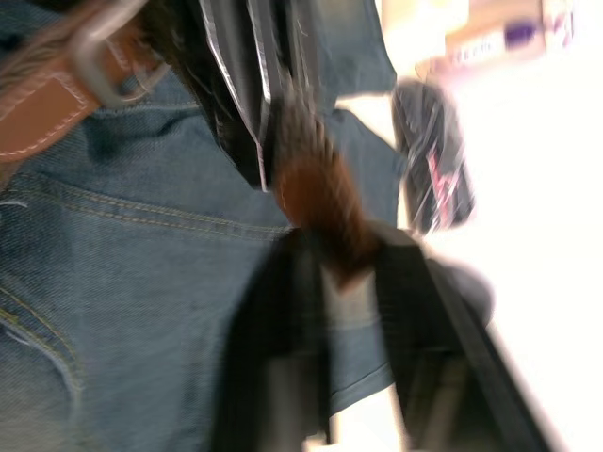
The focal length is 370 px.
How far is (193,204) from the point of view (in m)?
0.21

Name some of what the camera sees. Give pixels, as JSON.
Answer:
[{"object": "buckle", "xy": [104, 65]}]

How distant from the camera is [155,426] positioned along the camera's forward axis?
0.18 metres

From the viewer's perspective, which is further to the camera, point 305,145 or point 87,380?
point 87,380

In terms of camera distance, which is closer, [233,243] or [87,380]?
[87,380]

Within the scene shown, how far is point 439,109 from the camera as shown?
46.9cm

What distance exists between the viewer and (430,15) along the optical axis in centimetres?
42.6

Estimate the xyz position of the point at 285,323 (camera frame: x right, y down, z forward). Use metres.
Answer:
(-0.003, 0.018, 0.066)

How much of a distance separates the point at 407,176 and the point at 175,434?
380 millimetres

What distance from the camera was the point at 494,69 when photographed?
499mm

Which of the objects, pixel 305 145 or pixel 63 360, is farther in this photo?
pixel 63 360

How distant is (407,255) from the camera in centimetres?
7.9

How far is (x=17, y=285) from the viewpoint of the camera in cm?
13.7

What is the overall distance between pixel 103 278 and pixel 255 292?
0.12 m

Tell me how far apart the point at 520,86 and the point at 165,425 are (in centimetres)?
55.4

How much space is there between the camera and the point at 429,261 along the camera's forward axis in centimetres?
7.7

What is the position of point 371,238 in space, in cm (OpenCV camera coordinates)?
(1.6, 0.4, 8.6)

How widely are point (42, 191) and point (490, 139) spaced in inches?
20.69
